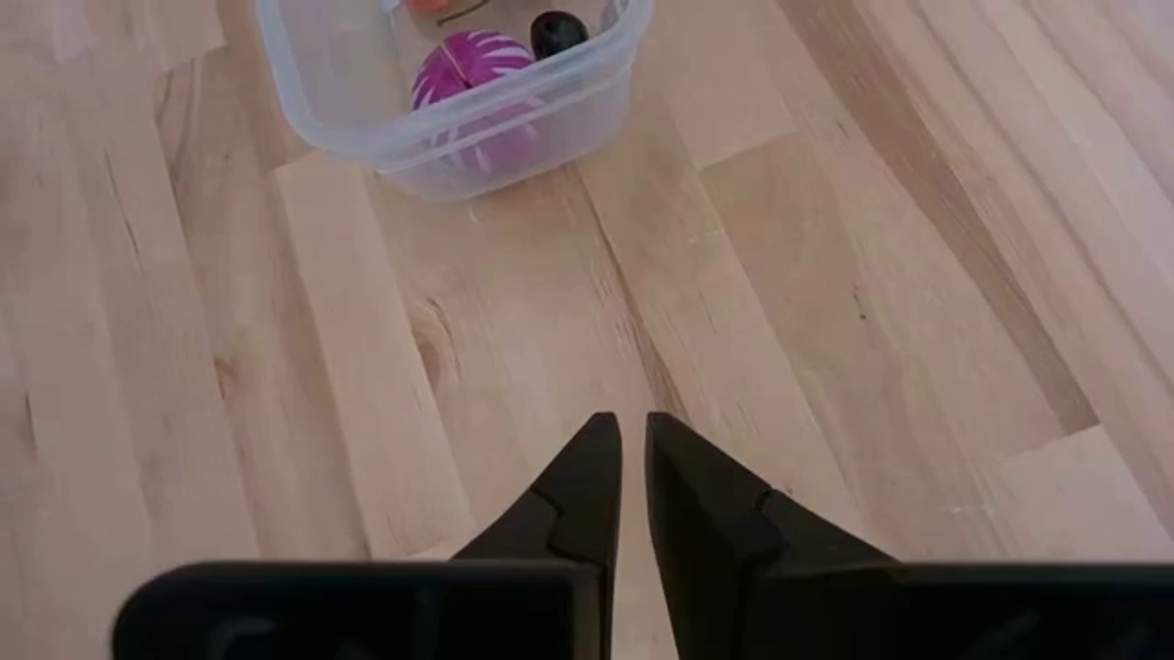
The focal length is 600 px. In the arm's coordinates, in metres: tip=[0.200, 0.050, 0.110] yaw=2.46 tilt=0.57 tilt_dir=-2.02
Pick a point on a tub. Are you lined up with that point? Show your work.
Tub: at (534, 120)
Where the gripper would land: (660, 446)
Gap right in the image ≈ -0.041 m
Gap up in the image ≈ 0.114 m
Image right, in the arm's axes = (cos(yaw), sin(yaw)) = (cos(2.46), sin(2.46)) = (-0.777, 0.630)
Image up, in the arm's axes = (-sin(yaw), cos(yaw)) = (-0.630, -0.777)
Move = gap right × image right + gap up × image up = -0.041 × (-0.777, 0.630) + 0.114 × (-0.630, -0.777) = (-0.040, -0.114) m
New position = tip + move = (0.200, 0.050) + (-0.040, -0.114) = (0.160, -0.064) m
Distance to move = √((-0.040)² + (-0.114)²) = 0.121 m
Lined up (within 0.02 m)? 0.121 ≥ 0.02, so no
